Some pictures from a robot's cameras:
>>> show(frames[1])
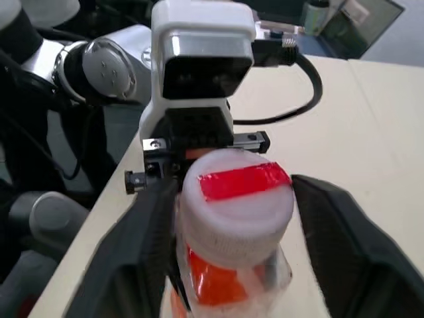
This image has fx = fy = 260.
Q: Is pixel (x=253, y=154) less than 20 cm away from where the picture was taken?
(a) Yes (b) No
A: a
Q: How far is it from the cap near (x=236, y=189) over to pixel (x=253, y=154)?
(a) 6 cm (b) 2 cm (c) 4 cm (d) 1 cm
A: b
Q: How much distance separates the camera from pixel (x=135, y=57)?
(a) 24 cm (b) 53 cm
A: a
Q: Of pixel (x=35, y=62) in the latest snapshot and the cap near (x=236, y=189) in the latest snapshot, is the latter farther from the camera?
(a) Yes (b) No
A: b
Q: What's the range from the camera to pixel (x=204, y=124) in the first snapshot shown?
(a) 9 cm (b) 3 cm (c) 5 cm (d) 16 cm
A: d
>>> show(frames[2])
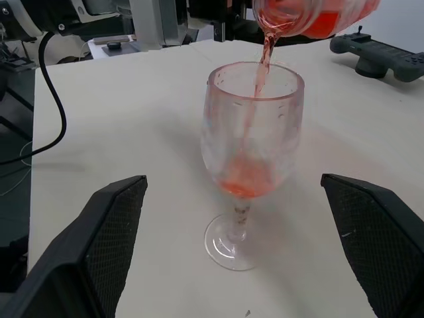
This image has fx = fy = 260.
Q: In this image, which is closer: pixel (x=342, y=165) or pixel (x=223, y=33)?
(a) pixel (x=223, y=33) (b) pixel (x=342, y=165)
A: a
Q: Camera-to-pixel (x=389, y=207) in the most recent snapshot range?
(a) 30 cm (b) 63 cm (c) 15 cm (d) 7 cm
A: d
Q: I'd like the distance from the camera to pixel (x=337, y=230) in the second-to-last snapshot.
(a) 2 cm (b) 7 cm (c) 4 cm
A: b
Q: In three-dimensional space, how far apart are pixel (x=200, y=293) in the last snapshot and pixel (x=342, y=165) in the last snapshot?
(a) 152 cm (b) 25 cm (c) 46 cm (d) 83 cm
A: b
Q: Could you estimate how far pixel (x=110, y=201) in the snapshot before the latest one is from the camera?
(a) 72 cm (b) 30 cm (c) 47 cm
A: b
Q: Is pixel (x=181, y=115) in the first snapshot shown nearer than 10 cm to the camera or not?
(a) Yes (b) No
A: b
